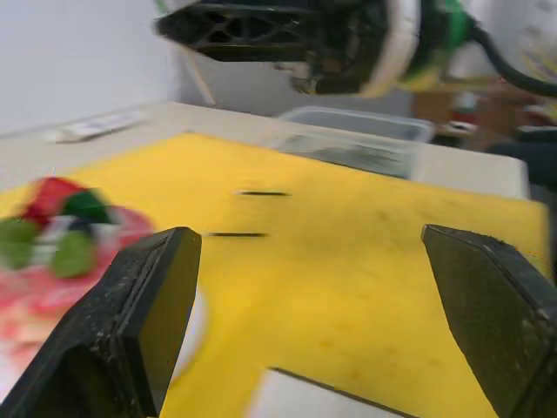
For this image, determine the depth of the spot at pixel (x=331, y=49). 15.8 cm
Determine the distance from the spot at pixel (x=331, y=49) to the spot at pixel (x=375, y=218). 20.1 cm
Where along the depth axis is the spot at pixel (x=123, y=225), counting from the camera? 17.8 cm
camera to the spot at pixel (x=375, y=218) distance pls 32.9 cm
